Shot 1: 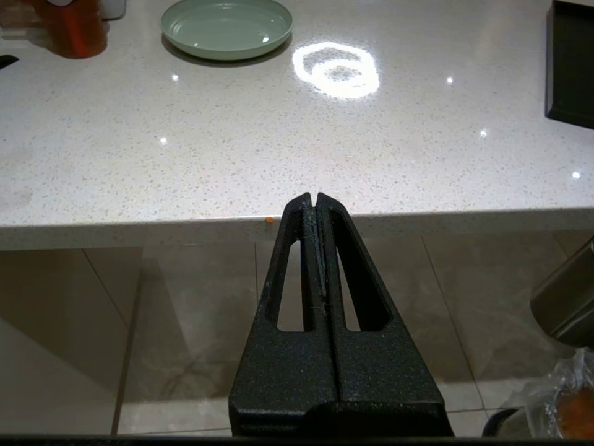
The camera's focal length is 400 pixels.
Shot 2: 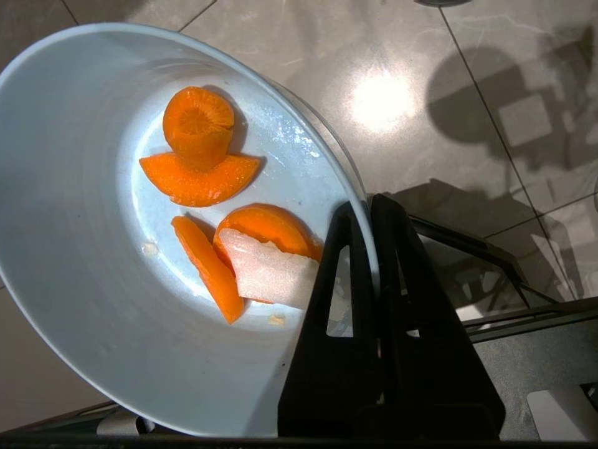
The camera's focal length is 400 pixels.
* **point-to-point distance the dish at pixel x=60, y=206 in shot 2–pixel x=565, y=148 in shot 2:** 70.8 centimeters
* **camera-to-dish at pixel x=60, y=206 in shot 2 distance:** 13.1 centimeters
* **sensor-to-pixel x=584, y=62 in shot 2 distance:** 57.0 centimeters
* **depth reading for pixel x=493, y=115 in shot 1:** 53.1 centimeters
